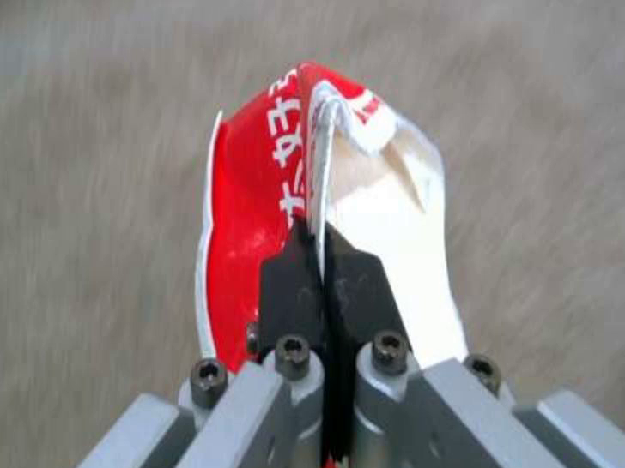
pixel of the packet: (249, 188)
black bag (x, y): not in this picture
